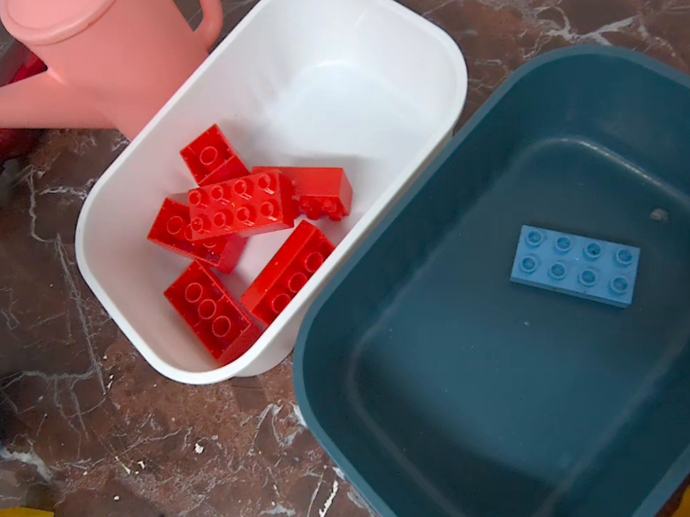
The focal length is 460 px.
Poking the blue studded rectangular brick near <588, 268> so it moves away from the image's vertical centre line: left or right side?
left
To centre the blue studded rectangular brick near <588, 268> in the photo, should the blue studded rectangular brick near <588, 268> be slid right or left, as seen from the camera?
left
